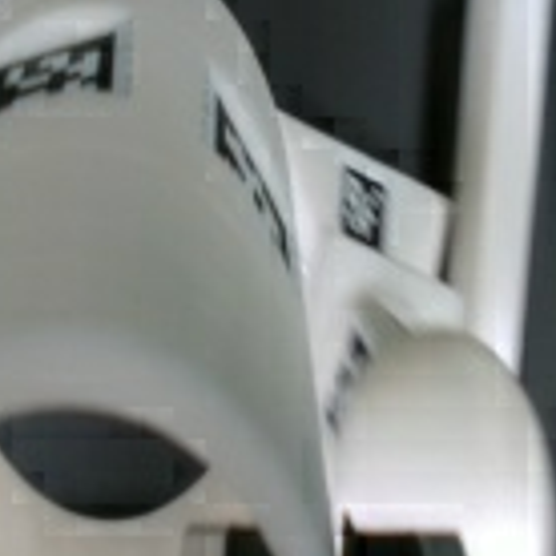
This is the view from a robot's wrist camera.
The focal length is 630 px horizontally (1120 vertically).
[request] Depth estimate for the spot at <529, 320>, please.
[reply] 31.5 centimetres.
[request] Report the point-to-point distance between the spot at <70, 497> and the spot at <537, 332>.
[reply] 22.7 centimetres.
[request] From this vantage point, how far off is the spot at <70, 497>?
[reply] 28.9 centimetres.
